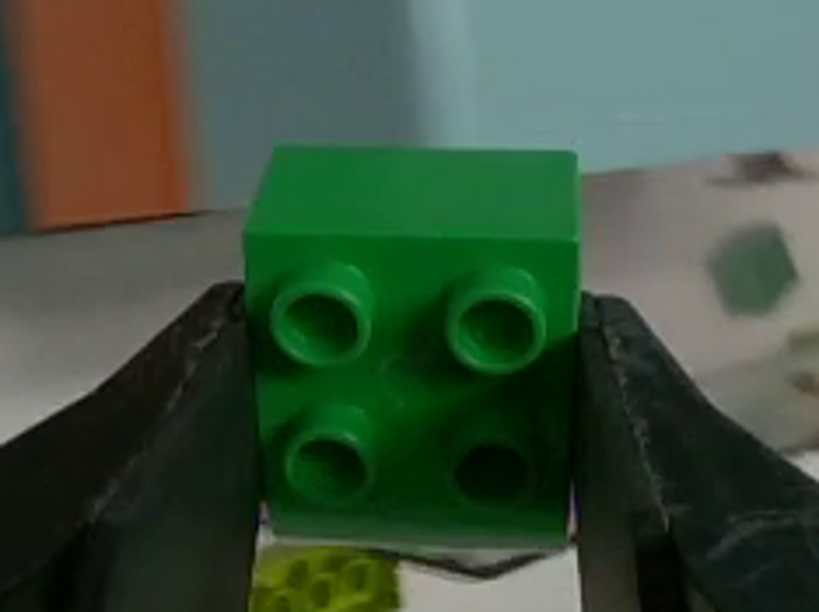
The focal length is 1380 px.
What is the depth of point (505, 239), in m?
0.129
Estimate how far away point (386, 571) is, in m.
0.478
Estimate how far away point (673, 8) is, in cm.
27.3
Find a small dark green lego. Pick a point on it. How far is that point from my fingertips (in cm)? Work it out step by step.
Where the fingertips would meet: pixel (421, 322), depth: about 14.9 cm
Small dark green lego: pixel (414, 274), depth: about 13.1 cm
Forward = object depth - fingertip depth = 13.1 - 14.9 = -1.8 cm
Right of the fingertips: about 0.0 cm
Down from the fingertips: about -0.7 cm
Distance = sqrt(forward^2 + right^2 + down^2) = sqrt((-1.8)^2 + 0.0^2 + (-0.7)^2) = 1.9 cm
